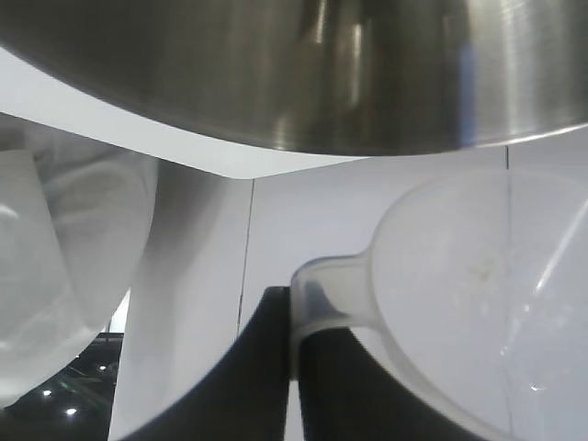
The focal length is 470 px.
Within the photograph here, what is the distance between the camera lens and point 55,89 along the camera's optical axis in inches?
16.41

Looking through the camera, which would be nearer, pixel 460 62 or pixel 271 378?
pixel 271 378

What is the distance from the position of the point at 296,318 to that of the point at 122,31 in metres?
0.12

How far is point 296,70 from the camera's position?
0.652 ft

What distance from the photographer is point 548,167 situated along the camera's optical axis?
0.46 meters

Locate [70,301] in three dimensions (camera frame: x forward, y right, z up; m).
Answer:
(0.760, -0.365, -0.148)

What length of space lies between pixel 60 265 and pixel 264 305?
0.74 meters

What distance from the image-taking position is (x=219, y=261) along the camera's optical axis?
33.32 inches

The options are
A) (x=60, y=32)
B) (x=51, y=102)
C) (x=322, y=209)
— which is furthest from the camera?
(x=322, y=209)

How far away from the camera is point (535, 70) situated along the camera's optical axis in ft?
0.56

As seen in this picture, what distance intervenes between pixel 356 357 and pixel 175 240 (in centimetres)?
91.9

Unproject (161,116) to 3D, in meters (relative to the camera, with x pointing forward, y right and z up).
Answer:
(0.181, -0.053, 0.035)

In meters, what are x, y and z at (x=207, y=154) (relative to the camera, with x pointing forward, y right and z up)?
(0.592, -0.116, 0.067)

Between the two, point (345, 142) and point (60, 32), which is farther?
point (345, 142)

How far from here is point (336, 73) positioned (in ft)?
0.66

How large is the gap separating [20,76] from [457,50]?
36.3 centimetres

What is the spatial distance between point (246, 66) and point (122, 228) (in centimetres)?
72.9

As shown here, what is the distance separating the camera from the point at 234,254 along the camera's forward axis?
2.674 feet

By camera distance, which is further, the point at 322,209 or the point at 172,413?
the point at 322,209

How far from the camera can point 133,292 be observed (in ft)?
3.51

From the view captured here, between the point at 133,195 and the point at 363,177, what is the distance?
17.97 inches

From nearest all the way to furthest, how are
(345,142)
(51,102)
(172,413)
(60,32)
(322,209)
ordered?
(172,413) < (60,32) < (345,142) < (51,102) < (322,209)

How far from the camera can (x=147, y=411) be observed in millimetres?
955
